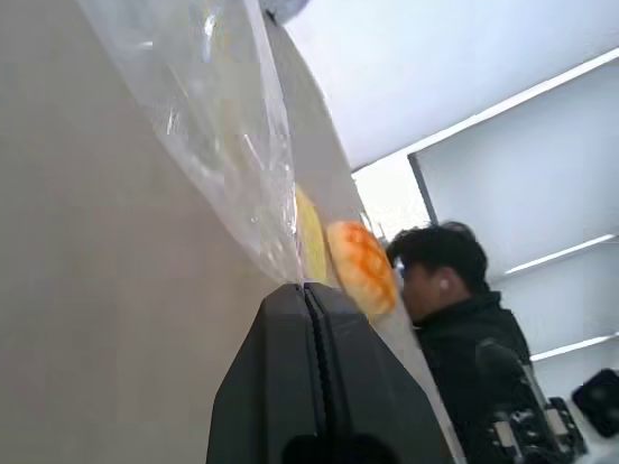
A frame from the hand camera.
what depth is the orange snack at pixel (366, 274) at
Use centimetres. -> 34.7
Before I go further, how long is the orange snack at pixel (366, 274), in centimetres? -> 8.1
